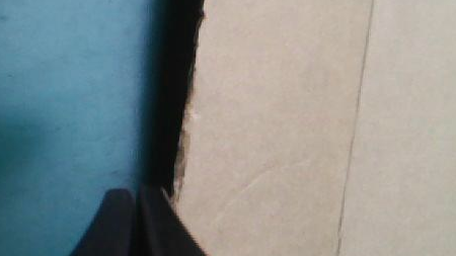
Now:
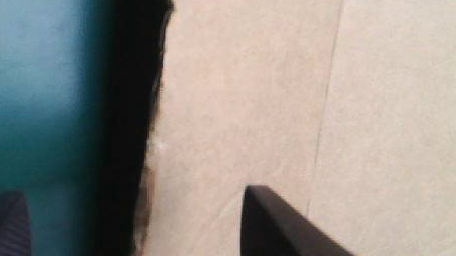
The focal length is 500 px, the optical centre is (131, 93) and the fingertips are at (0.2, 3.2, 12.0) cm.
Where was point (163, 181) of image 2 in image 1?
[197, 144]
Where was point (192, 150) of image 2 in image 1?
[221, 124]
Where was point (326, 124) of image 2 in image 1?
[358, 134]
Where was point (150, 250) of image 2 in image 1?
[186, 196]
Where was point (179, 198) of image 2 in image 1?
[211, 161]
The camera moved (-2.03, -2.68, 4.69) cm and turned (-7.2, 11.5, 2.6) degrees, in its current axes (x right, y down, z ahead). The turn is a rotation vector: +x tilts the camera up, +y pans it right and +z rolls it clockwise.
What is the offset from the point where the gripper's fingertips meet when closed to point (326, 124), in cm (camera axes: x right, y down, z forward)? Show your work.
Match in image 1: (358, 134)
Lens distortion: small
Without the rotation = (358, 134) rotated by (7.2, -11.5, -2.6) degrees = (246, 63)
Disparity in x = 246 - 326 = -80 px
Pixels from centre = 246 - 131 = 115 px
Depth = (focal length · move right - pixels from centre · move ahead) / disparity = (500 · (-2.03) - 115 · 4.69) / (-80) = (-1015 - 539.35) / (-80) = -1554.35 / (-80) = 19.4 cm
Right of the camera = (x - centre x) · depth / focal length = (326 - 131) · 19.4 / 500 = 7.6 cm
Down from the camera = (y - centre y) · depth / focal length = (124 - 93) · 19.4 / 500 = 1.2 cm
From the fingertips = (right, down, depth) - fingertips = (7.6, 1.2, 19.4) - (0.2, 3.2, 12.0) = (7.4, -2.0, 7.4) cm
Between the fingers? no
